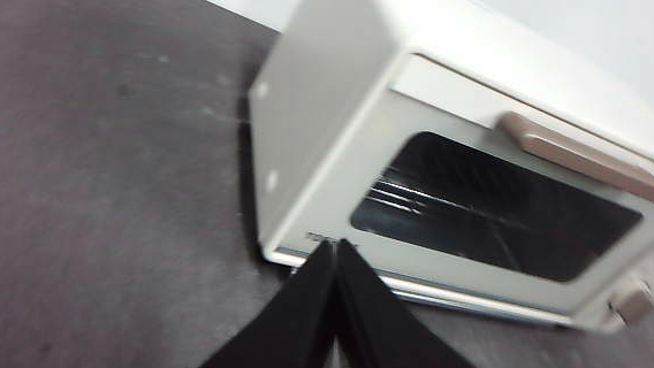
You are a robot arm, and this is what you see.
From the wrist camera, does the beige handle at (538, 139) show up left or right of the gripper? Going by the photo, right.
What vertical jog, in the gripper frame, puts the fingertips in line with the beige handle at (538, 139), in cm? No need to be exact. You'd move 4 centimetres down.
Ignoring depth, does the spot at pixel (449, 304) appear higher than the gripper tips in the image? No.
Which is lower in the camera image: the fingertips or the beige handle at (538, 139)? In the camera image, the fingertips appear lower than the beige handle at (538, 139).
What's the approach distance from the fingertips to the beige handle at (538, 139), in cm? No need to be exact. 17 centimetres along the approach axis.
